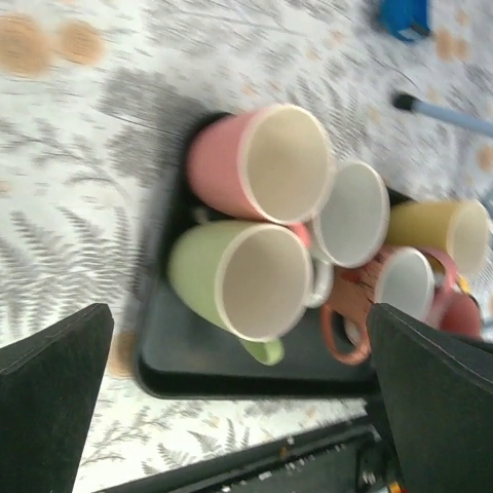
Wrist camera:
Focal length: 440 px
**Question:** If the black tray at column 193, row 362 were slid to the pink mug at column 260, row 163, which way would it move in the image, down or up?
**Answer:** up

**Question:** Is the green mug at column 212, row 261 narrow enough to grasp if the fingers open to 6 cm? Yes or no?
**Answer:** no

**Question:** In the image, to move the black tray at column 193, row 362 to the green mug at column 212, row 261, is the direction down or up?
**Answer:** up

